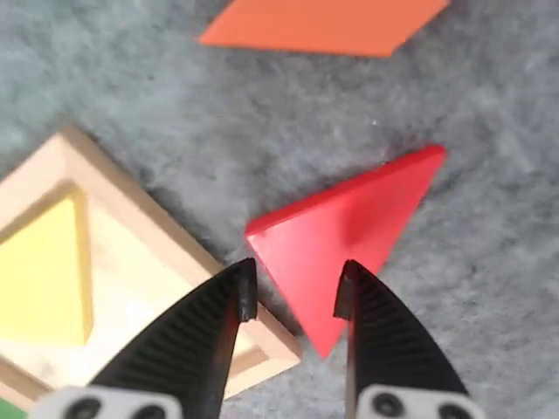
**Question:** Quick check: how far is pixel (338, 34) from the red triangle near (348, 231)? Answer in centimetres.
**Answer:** around 6 cm

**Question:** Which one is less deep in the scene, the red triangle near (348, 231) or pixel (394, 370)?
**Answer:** pixel (394, 370)

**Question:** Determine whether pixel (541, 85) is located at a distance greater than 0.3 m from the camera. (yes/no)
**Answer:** no

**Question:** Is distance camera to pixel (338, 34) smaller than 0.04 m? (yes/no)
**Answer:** no

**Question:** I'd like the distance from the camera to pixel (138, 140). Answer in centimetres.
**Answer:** around 13 cm

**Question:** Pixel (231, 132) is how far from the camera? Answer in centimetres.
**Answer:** around 13 cm

